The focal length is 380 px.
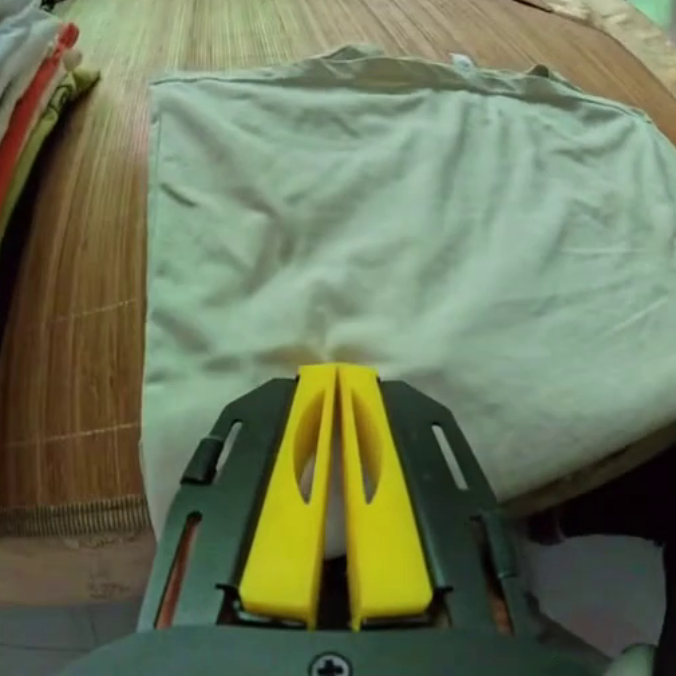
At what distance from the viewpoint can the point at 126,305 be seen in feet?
0.676

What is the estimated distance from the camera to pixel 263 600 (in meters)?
0.056

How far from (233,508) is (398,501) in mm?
35

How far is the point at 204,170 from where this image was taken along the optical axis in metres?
0.242

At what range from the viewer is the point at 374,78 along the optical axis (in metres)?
0.310

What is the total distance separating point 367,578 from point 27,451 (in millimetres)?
212

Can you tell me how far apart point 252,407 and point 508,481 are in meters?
0.167

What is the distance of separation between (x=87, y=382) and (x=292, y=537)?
179 millimetres

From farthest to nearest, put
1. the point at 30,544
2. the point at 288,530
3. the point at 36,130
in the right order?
the point at 36,130 → the point at 30,544 → the point at 288,530

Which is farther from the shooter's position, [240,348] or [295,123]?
[295,123]

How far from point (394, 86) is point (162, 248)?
26.1cm

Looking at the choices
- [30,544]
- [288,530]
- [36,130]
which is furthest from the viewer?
[36,130]

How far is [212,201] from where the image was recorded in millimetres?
232

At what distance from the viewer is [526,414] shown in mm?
207

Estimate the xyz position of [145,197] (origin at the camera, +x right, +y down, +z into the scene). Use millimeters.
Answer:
(-137, -103, 241)

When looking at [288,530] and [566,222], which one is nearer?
[288,530]

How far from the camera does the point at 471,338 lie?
0.218 metres

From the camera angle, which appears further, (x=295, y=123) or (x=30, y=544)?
(x=295, y=123)

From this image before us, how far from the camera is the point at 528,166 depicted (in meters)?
0.296

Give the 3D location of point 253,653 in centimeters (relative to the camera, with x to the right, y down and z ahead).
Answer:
(-1.3, 4.6, 4.2)

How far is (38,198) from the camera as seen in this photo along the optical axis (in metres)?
0.237

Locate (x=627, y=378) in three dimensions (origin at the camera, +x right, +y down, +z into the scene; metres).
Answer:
(0.211, 0.024, 0.226)

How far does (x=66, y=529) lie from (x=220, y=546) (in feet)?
0.534
